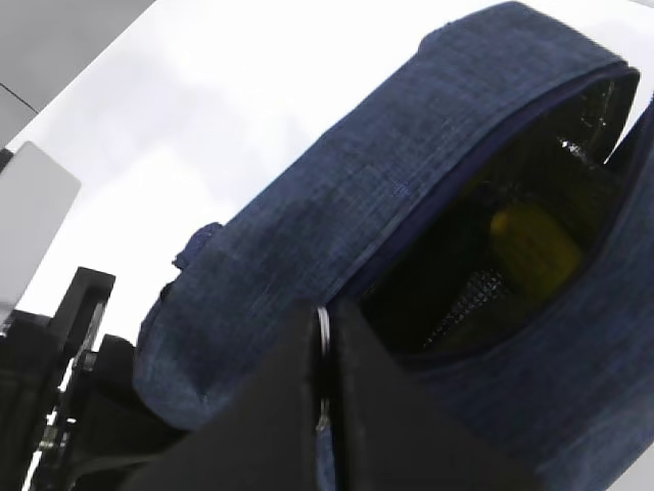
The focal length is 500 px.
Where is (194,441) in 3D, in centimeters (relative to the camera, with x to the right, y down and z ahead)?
(-1.8, 2.8, 6.7)

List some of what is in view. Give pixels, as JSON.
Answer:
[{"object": "yellow lemon", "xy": [533, 249]}, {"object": "silver zipper ring", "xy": [324, 329]}]

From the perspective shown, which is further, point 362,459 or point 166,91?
point 166,91

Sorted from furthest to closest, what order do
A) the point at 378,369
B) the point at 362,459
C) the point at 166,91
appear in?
the point at 166,91 → the point at 378,369 → the point at 362,459

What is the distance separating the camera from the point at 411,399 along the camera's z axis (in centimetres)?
7.7

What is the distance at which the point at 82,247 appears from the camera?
0.452 metres

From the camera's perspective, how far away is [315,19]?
1.598 feet

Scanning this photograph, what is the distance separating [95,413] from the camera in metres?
0.176

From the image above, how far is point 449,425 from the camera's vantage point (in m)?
0.071

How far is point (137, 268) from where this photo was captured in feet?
1.389

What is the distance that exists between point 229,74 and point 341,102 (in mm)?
132

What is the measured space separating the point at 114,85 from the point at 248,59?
16.1 cm

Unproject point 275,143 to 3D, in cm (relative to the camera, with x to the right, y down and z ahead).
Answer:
(-4.7, -7.3, 43.7)

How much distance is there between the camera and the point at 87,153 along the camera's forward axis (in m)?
0.511

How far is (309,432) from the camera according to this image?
69mm

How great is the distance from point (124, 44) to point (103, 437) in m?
0.511

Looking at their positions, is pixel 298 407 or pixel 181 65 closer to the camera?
pixel 298 407

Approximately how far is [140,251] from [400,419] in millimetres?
398
